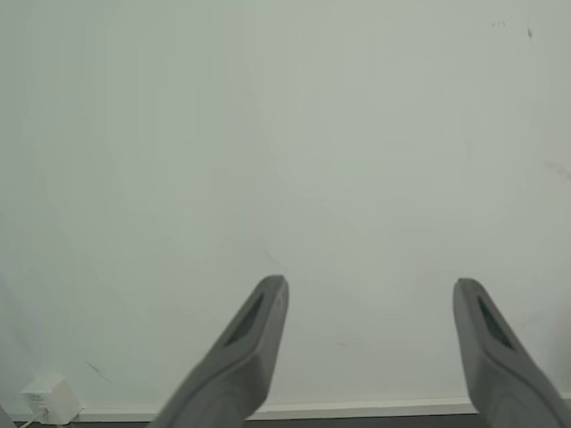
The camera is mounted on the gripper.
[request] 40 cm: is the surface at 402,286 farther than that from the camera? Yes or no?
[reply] yes
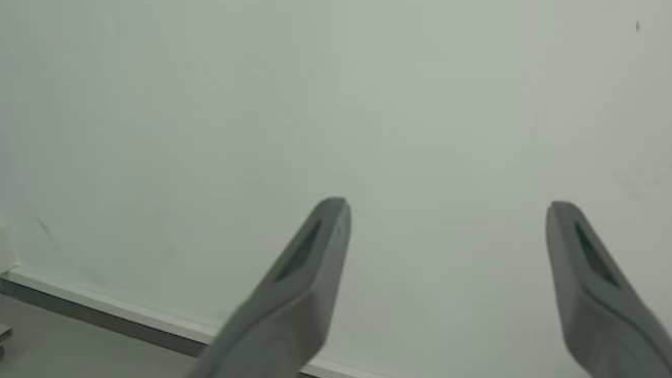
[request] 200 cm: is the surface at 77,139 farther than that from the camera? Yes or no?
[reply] no
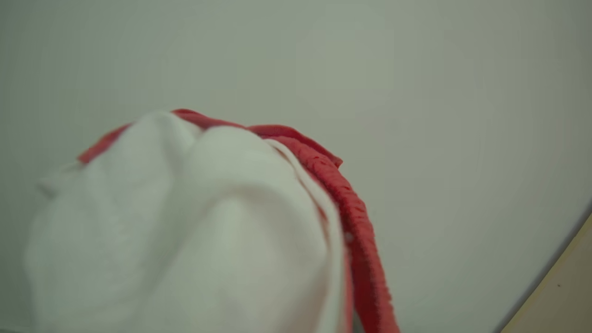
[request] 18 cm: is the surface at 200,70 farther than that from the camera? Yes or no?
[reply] yes
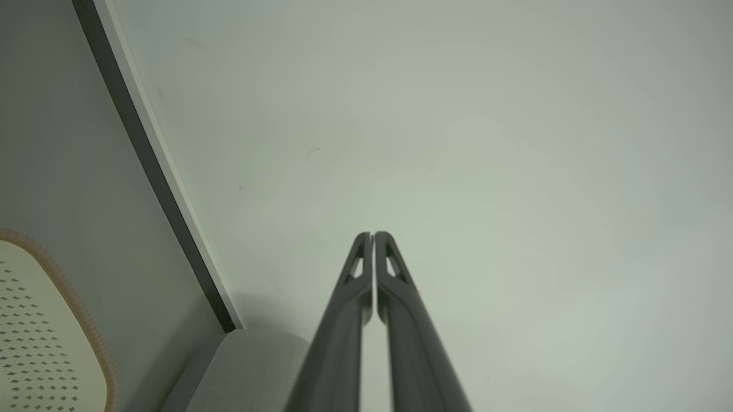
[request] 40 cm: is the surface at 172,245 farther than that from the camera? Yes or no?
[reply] yes
